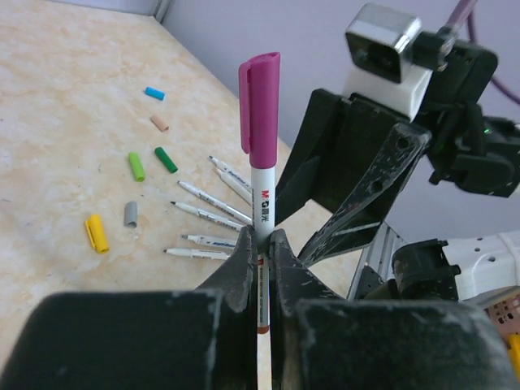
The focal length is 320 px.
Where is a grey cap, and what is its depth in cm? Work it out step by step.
Pixel: (131, 209)
Edge pixels: (130, 201), (130, 227)
Apparent size = 227 - 201 = 26 px
True size: about 3.0 cm
Depth = focal length * true size / apparent size = 320 * 3.0 / 26 = 36.9 cm
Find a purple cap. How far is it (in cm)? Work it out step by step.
Pixel: (258, 73)
Edge pixels: (259, 55), (259, 168)
Apparent size = 168 - 55 = 113 px
True size: about 4.0 cm
Depth = focal length * true size / apparent size = 320 * 4.0 / 113 = 11.3 cm
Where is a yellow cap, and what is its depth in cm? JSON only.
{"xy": [94, 225], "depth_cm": 31.8}
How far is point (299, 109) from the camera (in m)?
0.73
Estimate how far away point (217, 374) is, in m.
0.04
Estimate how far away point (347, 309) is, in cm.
3.3
